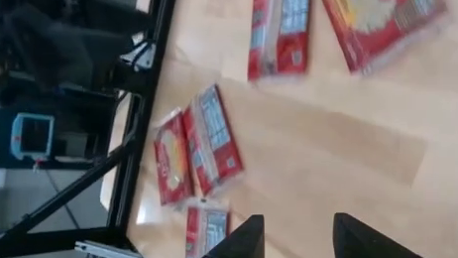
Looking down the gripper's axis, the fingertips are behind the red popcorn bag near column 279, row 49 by 355 mm.
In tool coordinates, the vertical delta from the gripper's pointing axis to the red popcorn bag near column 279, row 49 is 59 mm up.
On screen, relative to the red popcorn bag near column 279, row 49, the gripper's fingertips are lower.
